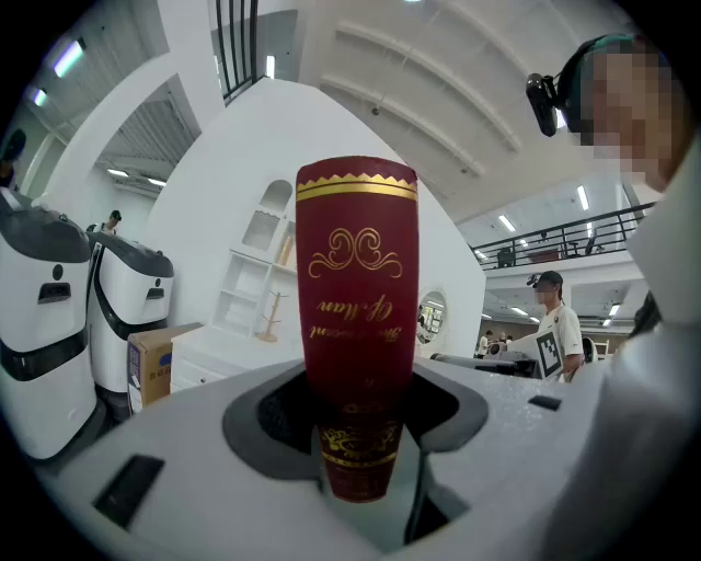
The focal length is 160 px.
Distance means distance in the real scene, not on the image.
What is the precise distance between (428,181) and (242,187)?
481.8 centimetres

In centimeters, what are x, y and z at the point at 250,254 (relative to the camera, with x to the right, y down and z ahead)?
(-64.2, -15.3, 93.5)

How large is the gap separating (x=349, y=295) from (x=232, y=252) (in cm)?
115.4

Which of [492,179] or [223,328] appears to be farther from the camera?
[492,179]

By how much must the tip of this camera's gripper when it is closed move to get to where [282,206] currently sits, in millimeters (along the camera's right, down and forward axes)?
(-495, -555, 926)

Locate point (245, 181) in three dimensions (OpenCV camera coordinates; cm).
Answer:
(-92.2, -84.7, 116.0)

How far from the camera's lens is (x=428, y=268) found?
1649 mm

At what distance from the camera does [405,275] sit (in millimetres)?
69

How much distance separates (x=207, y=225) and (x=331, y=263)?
1582mm

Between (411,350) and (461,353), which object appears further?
(461,353)

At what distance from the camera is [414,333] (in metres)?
0.075

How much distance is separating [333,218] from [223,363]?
86.5 centimetres

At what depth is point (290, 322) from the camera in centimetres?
121.6

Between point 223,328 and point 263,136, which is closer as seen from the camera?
point 223,328

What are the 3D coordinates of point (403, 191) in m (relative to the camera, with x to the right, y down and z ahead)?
(0.023, -0.039, 0.067)

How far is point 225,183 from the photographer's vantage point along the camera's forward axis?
1.100 metres

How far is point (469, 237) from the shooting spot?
4.500 m

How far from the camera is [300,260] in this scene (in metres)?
0.074

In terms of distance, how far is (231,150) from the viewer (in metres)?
1.117

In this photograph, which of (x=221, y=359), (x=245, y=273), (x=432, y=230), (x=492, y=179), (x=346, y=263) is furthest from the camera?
(x=492, y=179)

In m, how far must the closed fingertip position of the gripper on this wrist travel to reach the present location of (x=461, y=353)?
2.346

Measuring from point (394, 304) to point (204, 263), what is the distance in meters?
1.517

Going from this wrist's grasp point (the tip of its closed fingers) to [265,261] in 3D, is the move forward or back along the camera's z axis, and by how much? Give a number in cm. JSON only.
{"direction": "forward", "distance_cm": 85.4}

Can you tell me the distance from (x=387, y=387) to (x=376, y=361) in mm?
18

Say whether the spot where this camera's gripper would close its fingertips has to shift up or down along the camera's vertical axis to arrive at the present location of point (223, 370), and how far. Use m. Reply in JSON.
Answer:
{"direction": "down", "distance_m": 0.344}

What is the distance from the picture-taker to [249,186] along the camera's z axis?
116.7 cm

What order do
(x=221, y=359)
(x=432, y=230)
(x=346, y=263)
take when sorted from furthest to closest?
(x=432, y=230), (x=221, y=359), (x=346, y=263)
